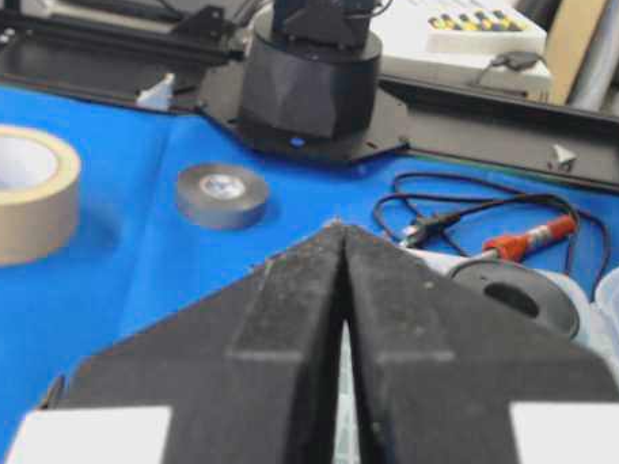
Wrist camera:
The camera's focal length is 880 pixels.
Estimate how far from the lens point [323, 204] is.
72.0 cm
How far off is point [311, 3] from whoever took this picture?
73.1 cm
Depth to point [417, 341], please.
8.8 cm
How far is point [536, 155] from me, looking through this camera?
87.3 cm
